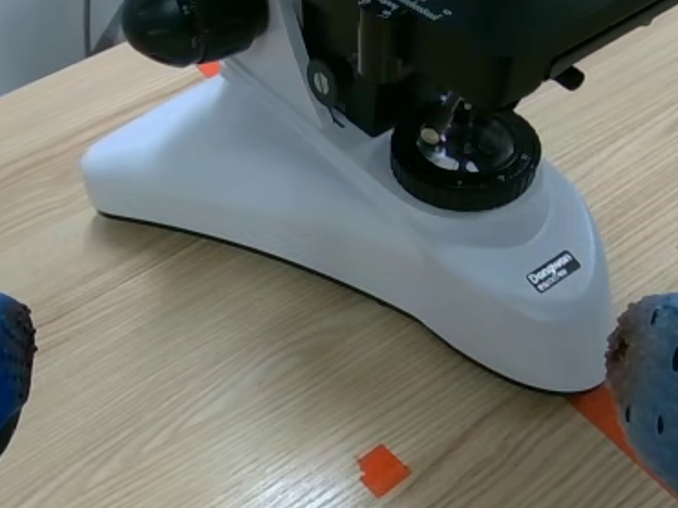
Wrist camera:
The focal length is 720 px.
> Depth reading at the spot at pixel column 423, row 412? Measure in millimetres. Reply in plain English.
Depth: 332 mm.
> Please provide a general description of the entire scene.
A microscope with a white base and black upper parts stands on a light wood-grain surface. Pieces of orange material are visible on the surface around it. Parts of two blue, textured gripper fingers appear at the left and right edges of the picture.
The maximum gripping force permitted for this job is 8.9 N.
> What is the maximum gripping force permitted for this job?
8.9 N
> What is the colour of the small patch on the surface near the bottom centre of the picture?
The small patch is orange.
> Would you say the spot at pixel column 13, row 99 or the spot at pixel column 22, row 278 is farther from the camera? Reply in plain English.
My answer is the spot at pixel column 13, row 99.
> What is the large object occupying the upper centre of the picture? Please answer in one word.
Microscope
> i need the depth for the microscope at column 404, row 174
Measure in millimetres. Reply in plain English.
I'd estimate 318 mm.
